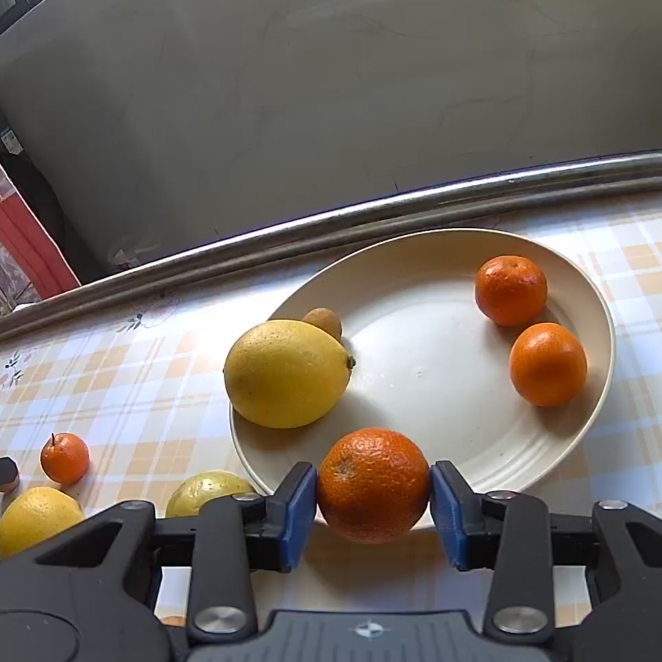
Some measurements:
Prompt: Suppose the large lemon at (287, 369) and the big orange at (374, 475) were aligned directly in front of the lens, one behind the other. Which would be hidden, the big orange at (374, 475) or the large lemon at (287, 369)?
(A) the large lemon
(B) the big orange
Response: A

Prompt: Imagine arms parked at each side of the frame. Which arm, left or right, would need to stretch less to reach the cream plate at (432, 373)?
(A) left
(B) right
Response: B

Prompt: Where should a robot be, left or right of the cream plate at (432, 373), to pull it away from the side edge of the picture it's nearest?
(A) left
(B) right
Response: A

